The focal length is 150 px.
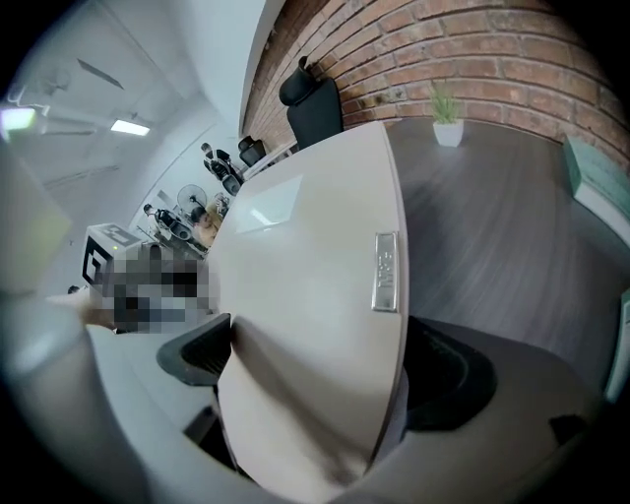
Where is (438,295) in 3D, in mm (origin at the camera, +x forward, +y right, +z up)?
(108, 109, -44)

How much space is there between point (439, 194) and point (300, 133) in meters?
0.918

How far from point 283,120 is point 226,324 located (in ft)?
5.433

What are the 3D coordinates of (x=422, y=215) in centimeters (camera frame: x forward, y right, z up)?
(16.3, 13.5, 4.1)

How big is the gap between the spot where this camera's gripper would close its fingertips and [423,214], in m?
0.181

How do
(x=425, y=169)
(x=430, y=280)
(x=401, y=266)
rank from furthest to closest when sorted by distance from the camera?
(x=425, y=169)
(x=430, y=280)
(x=401, y=266)

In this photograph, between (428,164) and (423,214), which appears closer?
(423,214)

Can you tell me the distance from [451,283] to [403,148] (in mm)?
323

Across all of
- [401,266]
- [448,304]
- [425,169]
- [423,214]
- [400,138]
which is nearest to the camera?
[401,266]

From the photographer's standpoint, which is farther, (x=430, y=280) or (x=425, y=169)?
(x=425, y=169)

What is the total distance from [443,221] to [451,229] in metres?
0.015

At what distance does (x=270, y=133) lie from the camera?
1639 millimetres

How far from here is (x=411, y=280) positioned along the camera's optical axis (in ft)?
0.426

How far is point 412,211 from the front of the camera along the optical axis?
0.572ft

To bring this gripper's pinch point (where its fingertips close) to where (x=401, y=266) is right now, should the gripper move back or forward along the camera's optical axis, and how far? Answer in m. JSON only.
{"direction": "back", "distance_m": 0.046}

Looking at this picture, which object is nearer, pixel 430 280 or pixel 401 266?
pixel 401 266

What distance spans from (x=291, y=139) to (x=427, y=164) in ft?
5.055

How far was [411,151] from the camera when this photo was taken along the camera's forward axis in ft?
0.837

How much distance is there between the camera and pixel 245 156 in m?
2.142

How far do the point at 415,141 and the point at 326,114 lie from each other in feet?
1.513

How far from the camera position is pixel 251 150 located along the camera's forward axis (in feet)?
6.976

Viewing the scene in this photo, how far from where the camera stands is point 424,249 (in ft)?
0.456

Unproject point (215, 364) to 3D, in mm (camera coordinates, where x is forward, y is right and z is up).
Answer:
(62, -58, -67)

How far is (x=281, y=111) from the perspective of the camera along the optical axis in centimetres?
102.9

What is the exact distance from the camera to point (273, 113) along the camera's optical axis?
115.1 cm

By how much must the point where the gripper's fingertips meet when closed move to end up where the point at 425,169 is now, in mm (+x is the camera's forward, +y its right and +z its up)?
(98, 194, 186)
